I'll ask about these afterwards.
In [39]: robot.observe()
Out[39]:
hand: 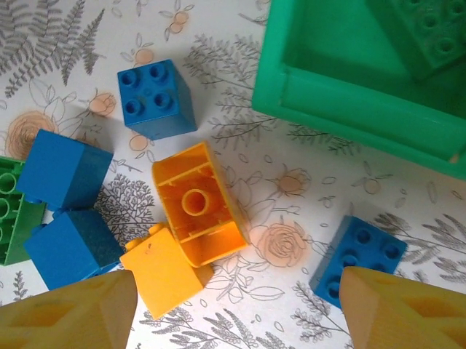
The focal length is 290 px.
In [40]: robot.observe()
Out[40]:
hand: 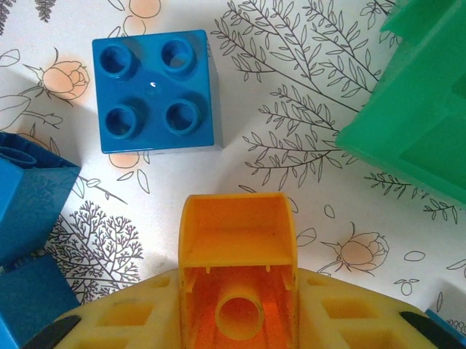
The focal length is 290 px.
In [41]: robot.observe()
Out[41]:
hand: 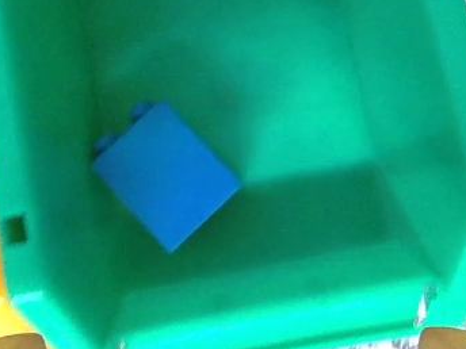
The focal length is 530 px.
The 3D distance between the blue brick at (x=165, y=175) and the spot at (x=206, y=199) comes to 15 millimetres.
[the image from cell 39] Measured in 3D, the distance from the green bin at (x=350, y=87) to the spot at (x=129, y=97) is 114 millimetres.
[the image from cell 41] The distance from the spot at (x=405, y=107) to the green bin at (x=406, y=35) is 23 millimetres.
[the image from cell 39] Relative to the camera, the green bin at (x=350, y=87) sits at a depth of 135 millimetres.
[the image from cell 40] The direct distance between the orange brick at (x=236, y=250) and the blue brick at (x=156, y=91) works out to 51 millimetres.
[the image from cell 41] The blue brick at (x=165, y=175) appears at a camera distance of 168 millimetres.
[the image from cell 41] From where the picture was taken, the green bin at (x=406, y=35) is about 141 millimetres away.
